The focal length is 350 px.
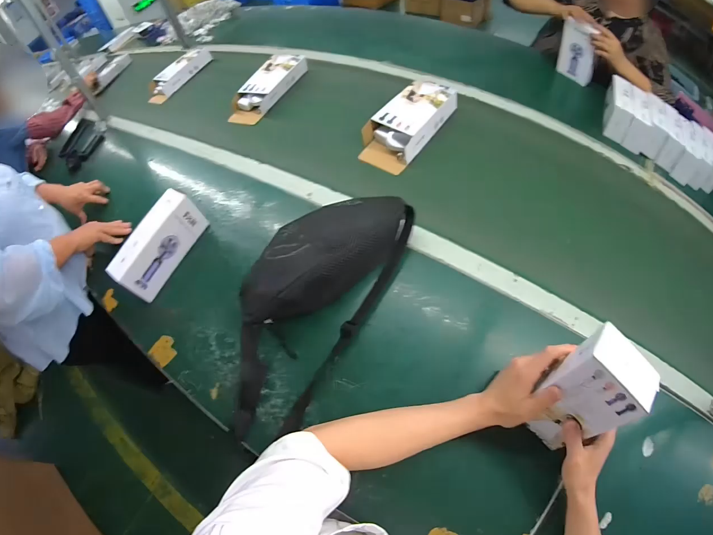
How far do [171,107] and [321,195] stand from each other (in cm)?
66.9

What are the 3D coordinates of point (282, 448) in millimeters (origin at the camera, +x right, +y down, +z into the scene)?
(-83, 212, 362)

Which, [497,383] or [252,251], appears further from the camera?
[252,251]

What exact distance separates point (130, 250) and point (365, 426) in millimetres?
480

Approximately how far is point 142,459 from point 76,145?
3.952 feet

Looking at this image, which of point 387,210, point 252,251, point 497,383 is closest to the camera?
point 497,383

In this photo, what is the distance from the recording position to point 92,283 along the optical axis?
2.081ft

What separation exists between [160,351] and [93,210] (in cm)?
49.7

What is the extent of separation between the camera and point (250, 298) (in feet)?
1.605

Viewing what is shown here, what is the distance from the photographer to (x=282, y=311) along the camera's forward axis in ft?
1.664

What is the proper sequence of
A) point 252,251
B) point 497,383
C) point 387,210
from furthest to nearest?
point 252,251, point 387,210, point 497,383

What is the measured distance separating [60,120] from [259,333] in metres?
1.249

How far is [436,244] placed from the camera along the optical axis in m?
0.539

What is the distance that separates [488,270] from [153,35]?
1.910 m

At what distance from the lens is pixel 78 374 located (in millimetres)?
971

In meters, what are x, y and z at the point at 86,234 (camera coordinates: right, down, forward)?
(-0.554, -0.073, 0.561)

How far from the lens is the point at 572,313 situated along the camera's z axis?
0.496 metres

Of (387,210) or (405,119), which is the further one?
(405,119)

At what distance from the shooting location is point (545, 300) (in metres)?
0.504

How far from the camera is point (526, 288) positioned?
0.516 metres

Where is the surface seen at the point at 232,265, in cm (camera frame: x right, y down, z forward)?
(-22.5, -0.4, 60.7)

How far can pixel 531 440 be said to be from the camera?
395mm
